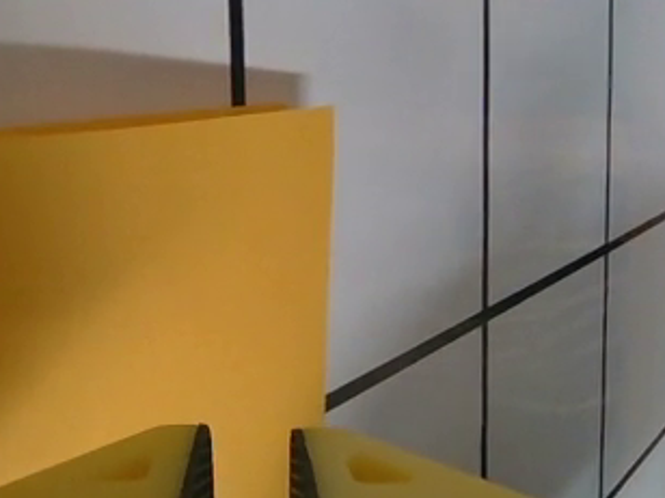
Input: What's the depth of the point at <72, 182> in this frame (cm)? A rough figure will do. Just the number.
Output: 11
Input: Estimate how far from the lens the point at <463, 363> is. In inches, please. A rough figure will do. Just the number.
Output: 9
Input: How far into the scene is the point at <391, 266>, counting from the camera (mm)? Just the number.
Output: 200
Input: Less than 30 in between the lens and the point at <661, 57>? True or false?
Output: true
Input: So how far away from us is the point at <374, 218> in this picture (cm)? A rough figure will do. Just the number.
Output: 19
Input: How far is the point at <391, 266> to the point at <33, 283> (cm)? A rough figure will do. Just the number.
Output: 10
